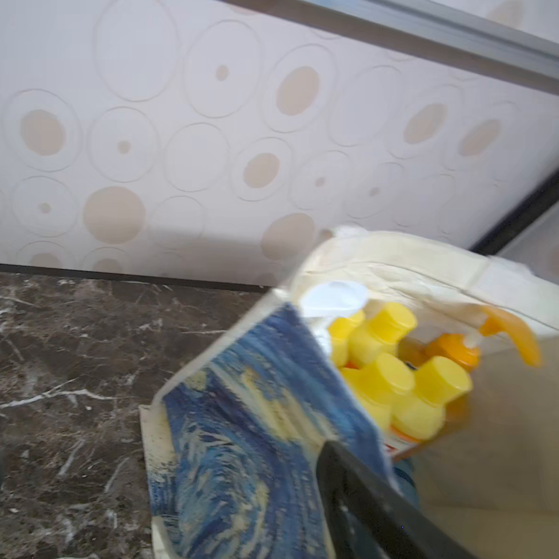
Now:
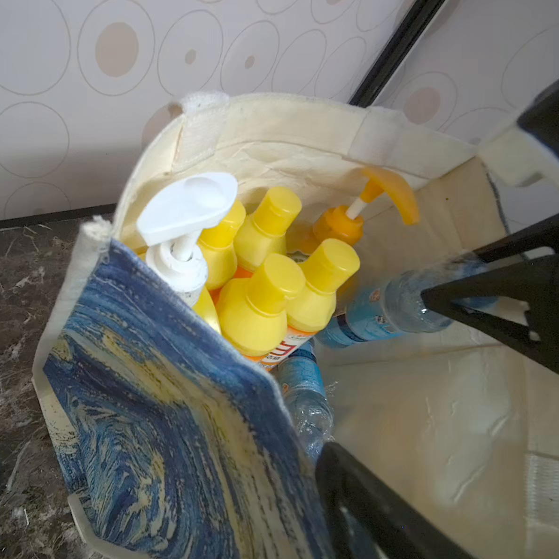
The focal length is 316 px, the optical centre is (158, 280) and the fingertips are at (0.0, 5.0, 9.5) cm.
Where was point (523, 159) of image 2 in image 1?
out of view
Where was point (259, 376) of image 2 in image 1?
[369, 424]
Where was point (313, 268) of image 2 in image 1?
[422, 378]
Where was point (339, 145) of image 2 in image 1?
[459, 281]
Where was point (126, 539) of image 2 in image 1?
out of view
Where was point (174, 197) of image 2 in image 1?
[324, 291]
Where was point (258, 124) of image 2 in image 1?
[384, 251]
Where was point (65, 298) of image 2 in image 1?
[230, 335]
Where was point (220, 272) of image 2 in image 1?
[335, 357]
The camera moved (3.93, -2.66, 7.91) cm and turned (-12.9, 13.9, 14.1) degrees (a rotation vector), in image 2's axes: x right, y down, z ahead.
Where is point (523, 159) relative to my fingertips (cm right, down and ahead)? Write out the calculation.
In image 1: out of view, so can't triangulate
Depth by eye ≈ 15.0 cm
Right of the camera ≈ 17.4 cm
Down from the camera ≈ -5.4 cm
From the fingertips = (right, down, depth) - fingertips = (17.4, -5.4, 15.0) - (0.0, 5.0, 9.5) = (17.4, -10.4, 5.5) cm
Between the fingers? no
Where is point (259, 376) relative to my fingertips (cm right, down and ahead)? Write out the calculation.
In image 1: (369, 424)
Lens distortion: small, but non-square pixels can throw off triangulation
Depth by eye ≈ 10.0 cm
Right of the camera = (x - centre x) · depth / focal length = (259 - 158) · 10.0 / 316 = 3.2 cm
Down from the camera = (y - centre y) · depth / focal length = (376 - 280) · 10.0 / 316 = 3.0 cm
From the fingertips = (right, down, depth) - fingertips = (3.2, 3.0, 10.0) - (0.0, 5.0, 9.5) = (3.2, -2.0, 0.5) cm
Between the fingers? maybe
